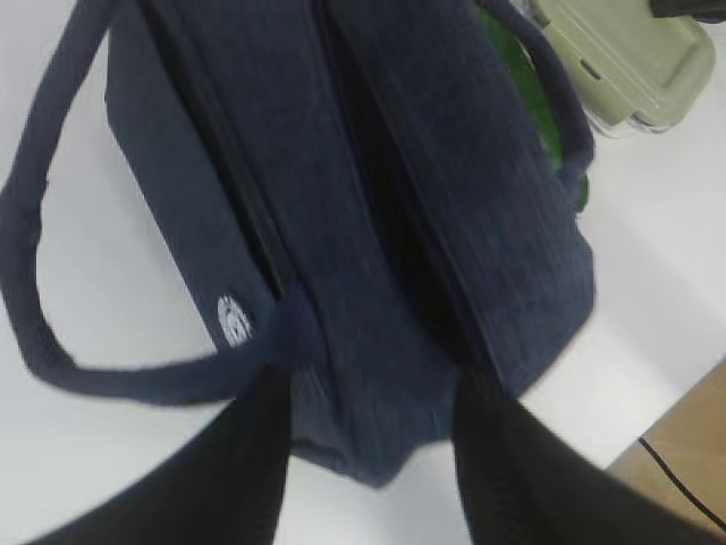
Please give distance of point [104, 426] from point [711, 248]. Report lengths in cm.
Around 46.9 centimetres
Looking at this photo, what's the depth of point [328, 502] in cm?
Around 33.5 centimetres
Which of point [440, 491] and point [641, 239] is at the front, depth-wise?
Point [440, 491]
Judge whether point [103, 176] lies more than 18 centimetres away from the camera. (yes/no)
Yes
